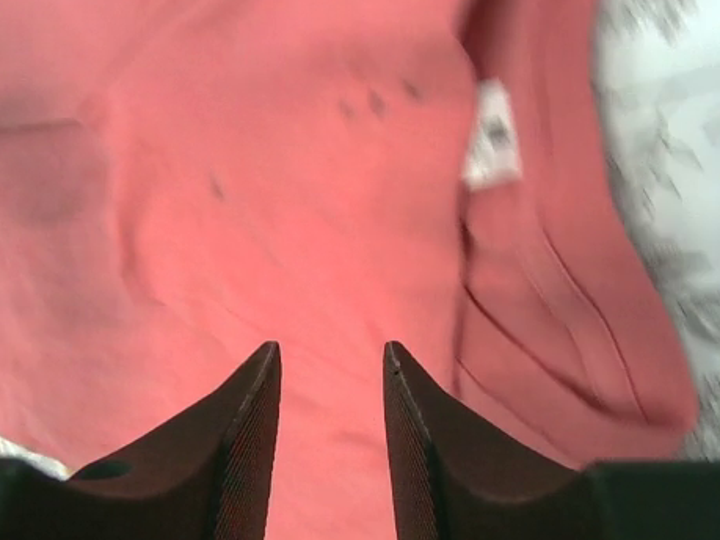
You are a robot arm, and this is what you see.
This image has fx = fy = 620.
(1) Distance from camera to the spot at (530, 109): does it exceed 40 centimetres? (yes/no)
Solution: no
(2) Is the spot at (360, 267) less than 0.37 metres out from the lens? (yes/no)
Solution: yes
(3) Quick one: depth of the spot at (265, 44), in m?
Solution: Close to 0.217 metres.
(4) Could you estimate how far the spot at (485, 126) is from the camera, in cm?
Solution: Roughly 17.9 centimetres from the viewpoint.
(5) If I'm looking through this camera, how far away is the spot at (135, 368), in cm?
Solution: Depth: 34.9 centimetres.
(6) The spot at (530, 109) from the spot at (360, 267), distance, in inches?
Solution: Roughly 3.2 inches in a straight line.
